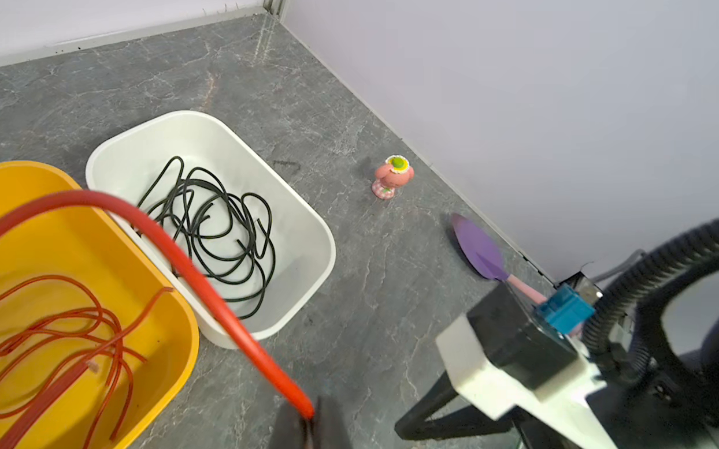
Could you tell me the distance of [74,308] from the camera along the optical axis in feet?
1.05

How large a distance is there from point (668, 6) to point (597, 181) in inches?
8.44

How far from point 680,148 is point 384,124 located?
0.39 meters

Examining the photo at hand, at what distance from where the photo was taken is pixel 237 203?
46.0 cm

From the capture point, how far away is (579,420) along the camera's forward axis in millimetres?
199

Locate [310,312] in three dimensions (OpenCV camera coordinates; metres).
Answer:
(-0.058, 0.091, 0.436)

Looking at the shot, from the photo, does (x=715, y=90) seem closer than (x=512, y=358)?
No

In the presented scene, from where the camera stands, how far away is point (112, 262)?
338 millimetres

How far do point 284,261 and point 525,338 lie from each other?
317 millimetres

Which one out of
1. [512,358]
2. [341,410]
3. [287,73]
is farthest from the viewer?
[287,73]

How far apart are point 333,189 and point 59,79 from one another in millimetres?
381

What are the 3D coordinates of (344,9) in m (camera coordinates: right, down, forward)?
(-0.031, -0.365, 0.693)

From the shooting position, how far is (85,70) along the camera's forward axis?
1.508 ft

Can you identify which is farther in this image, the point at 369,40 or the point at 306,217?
the point at 369,40

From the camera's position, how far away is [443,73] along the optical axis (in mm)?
654

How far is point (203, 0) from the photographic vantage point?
63.0cm

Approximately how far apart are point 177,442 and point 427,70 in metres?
0.60

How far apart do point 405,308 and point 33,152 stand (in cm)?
46.0

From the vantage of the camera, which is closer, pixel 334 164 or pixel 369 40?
pixel 334 164

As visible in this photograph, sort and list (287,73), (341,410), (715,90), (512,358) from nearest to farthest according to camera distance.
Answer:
(512,358)
(341,410)
(715,90)
(287,73)

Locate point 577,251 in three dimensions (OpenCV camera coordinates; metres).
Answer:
(0.335, 0.038, 0.677)

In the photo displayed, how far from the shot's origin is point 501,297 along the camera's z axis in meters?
0.19

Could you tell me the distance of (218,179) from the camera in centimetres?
46.4
